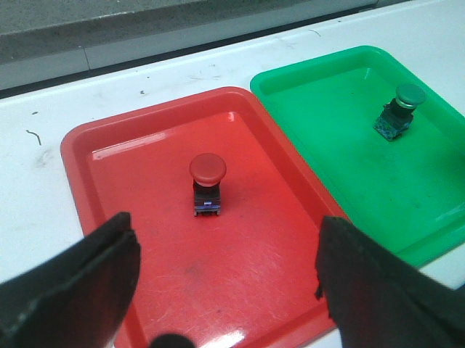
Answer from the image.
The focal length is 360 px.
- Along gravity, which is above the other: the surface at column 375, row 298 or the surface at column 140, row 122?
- The surface at column 375, row 298 is higher.
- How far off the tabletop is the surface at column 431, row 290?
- Its height is 29.6 cm.
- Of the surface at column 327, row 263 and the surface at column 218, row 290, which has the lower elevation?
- The surface at column 218, row 290 is lower.
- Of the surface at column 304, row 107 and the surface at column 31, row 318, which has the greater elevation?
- The surface at column 31, row 318 is higher.
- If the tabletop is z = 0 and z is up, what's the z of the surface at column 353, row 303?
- It's 27.4 cm up.
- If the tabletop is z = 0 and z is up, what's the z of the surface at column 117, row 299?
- Its height is 26.8 cm.
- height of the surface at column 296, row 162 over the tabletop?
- It's 2.7 cm up.
